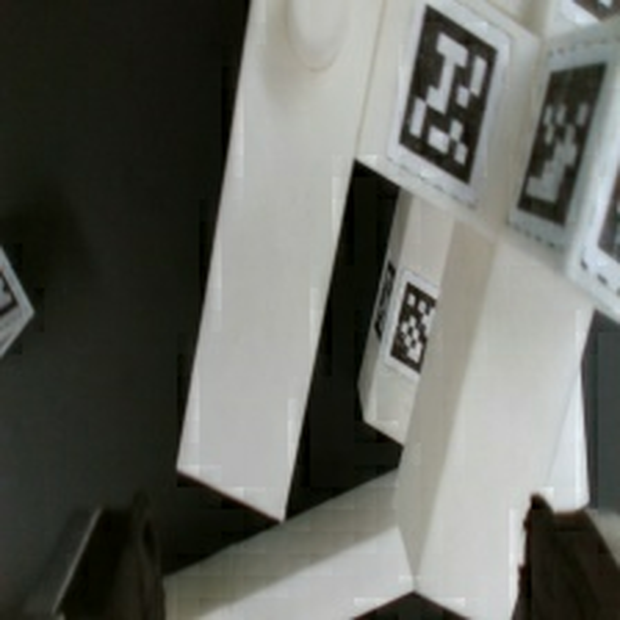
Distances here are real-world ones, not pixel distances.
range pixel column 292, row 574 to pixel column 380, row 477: 0.06 m
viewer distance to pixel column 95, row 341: 0.21 m
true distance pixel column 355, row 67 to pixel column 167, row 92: 0.12 m
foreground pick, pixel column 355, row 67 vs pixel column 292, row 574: pixel column 355, row 67
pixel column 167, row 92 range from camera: 0.20 m
